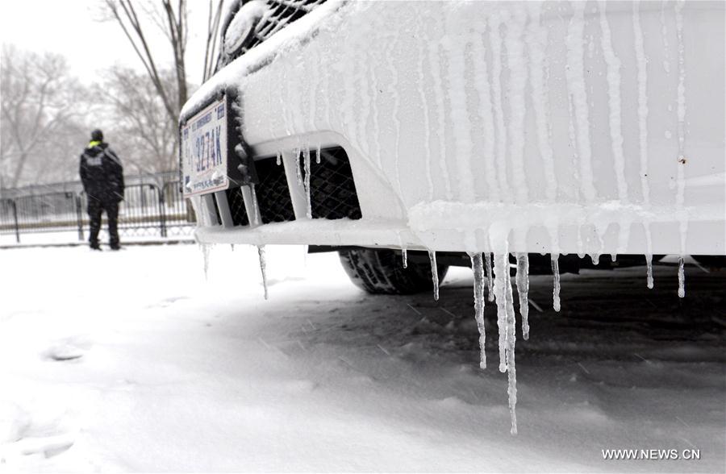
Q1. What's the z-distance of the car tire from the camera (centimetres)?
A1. about 158 cm

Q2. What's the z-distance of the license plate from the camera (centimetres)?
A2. about 121 cm

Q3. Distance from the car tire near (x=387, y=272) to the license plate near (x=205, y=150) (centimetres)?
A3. about 55 cm

